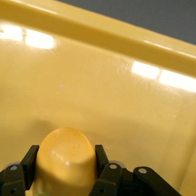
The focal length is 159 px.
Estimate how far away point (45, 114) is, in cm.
19.0
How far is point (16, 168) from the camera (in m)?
0.112
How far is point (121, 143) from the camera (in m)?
0.200
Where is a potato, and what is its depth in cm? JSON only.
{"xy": [65, 157], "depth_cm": 12.6}
